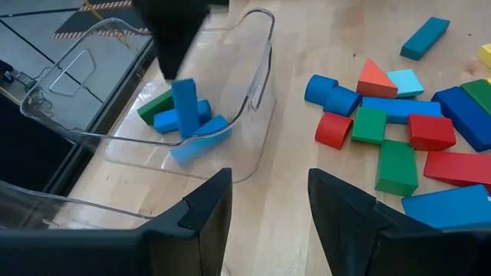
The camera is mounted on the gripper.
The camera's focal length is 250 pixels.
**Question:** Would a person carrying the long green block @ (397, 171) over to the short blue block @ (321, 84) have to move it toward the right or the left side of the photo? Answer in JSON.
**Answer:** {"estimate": "left"}

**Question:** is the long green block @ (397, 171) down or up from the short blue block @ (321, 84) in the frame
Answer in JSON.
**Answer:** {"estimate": "down"}

